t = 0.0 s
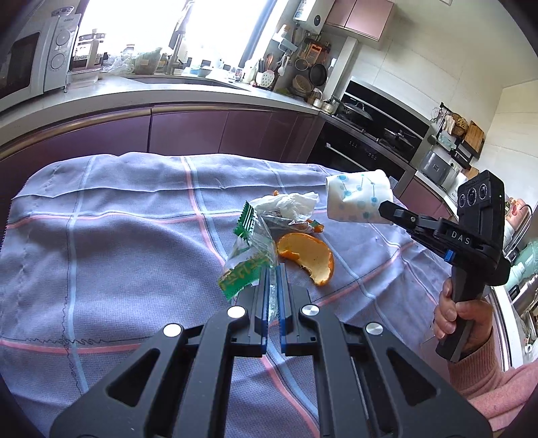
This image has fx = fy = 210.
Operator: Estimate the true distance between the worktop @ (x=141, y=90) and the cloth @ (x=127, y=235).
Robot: 44.5 cm
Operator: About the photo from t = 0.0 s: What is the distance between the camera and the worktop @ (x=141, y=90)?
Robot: 38.1 cm
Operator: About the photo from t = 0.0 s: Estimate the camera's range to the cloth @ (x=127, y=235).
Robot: 17.6 cm
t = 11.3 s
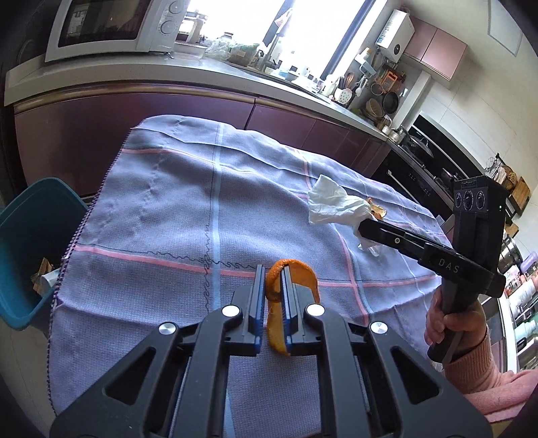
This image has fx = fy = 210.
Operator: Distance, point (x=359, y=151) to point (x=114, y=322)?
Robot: 154.3 cm
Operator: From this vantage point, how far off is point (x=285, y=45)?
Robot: 92.3 cm
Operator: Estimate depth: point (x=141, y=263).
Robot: 13.3 cm
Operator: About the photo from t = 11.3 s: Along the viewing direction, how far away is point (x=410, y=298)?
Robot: 25.0 cm
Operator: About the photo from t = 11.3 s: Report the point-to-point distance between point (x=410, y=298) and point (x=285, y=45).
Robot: 134.9 cm
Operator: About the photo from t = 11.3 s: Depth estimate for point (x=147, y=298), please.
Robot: 12.2 cm
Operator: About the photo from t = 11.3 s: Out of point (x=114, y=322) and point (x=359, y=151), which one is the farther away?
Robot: point (x=359, y=151)
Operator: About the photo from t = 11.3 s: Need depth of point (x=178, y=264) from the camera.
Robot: 14.9 cm
